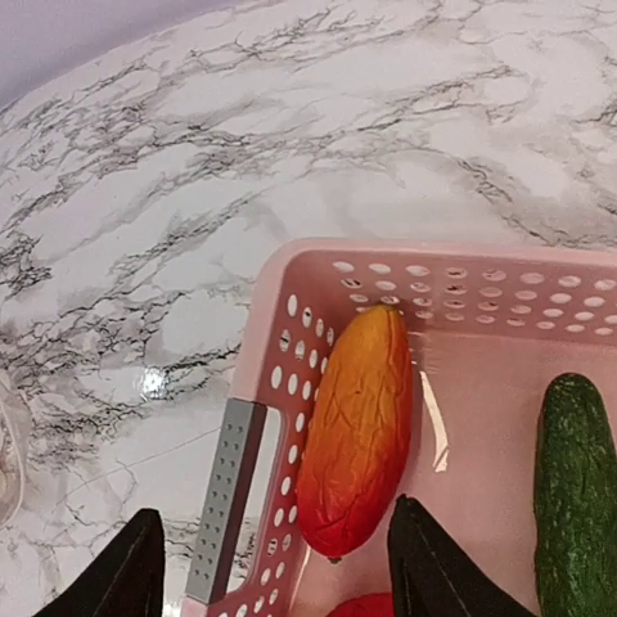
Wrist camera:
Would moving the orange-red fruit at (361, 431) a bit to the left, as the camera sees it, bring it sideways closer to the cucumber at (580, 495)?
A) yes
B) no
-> B
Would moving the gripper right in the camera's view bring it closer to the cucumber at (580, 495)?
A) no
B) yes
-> B
